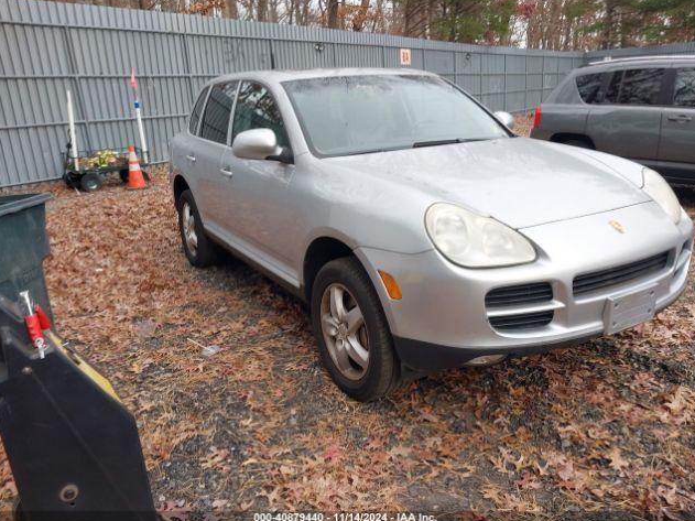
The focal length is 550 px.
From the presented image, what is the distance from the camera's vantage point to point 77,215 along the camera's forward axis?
7.51 m

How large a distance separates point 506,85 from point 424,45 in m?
5.30

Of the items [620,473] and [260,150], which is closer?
[620,473]

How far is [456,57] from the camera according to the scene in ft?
60.7

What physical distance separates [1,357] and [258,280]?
3262 mm

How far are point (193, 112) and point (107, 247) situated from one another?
1.94 metres

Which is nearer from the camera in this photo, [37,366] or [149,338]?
[37,366]

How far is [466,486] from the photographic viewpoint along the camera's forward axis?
2396 mm

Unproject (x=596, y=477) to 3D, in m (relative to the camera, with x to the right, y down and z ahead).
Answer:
(1.09, 0.95, 2.38)

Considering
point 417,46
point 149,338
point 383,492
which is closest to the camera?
point 383,492

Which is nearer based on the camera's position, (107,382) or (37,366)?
(37,366)

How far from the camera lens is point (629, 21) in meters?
29.1

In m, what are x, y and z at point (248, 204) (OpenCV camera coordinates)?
(-0.69, -0.39, 3.81)

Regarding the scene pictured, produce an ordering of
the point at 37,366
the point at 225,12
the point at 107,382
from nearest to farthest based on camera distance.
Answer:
1. the point at 37,366
2. the point at 107,382
3. the point at 225,12

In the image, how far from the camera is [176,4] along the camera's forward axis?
73.0 feet

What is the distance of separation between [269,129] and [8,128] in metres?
7.69

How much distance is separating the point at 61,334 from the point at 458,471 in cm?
309

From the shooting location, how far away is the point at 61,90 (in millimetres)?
9487

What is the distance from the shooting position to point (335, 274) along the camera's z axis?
9.25ft

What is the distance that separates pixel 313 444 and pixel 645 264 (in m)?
1.83

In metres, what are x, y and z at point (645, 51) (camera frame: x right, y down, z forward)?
(12.70, -8.91, 23.18)

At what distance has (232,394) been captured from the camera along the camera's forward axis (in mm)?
3140

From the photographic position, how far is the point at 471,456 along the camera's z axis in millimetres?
2564
